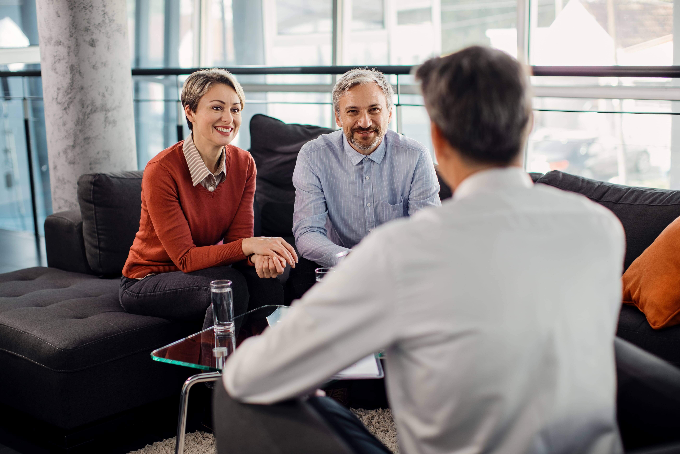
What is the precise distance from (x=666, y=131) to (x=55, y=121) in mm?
3817

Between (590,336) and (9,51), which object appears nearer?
(590,336)

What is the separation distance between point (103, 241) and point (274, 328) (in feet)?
6.18

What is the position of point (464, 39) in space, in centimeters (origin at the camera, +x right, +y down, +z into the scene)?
(102, -154, 481)

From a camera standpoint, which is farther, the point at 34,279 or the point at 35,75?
the point at 35,75

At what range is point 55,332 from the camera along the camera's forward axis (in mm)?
1779

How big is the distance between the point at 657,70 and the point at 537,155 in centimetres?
235

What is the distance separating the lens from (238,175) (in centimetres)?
217

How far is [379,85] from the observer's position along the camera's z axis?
2.12 meters

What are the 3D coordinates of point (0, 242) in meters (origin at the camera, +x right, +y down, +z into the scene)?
(-2.84, 0.13, 4.88)

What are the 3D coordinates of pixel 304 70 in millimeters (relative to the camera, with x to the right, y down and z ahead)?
(-210, -913, 3404)

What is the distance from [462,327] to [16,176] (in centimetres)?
580

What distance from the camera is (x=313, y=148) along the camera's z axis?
2.27 meters

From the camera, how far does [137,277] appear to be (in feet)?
6.64

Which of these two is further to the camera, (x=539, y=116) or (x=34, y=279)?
(x=539, y=116)

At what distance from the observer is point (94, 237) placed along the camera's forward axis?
246 cm

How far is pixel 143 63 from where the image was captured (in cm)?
611

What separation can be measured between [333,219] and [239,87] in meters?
0.60

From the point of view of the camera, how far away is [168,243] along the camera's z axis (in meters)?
1.92

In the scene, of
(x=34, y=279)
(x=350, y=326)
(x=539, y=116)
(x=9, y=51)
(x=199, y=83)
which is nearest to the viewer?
(x=350, y=326)

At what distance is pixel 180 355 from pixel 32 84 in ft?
17.6

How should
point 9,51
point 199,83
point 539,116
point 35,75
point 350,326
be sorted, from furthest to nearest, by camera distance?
point 9,51, point 539,116, point 35,75, point 199,83, point 350,326

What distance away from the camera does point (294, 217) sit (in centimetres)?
223
